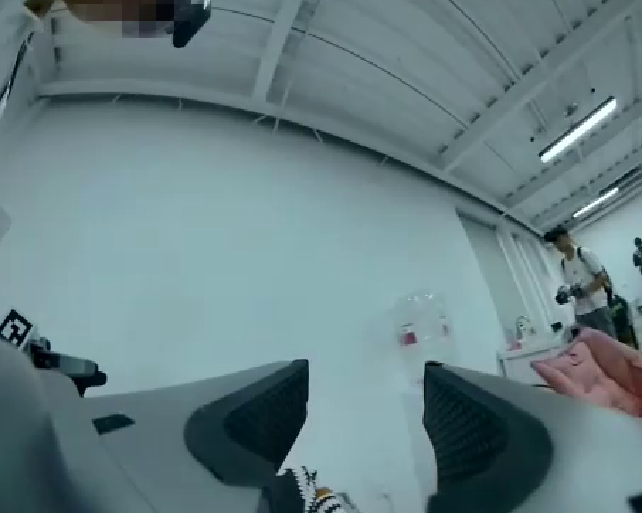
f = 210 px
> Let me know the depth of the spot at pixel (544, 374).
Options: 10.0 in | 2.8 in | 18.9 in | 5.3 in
18.9 in
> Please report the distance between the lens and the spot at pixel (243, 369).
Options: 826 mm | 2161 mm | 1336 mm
826 mm
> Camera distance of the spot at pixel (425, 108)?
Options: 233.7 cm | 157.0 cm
157.0 cm
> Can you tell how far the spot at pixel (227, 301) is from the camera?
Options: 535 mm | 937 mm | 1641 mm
937 mm
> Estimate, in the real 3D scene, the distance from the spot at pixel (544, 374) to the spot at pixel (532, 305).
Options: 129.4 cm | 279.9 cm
279.9 cm
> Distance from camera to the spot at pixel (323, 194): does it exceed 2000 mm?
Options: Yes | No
No
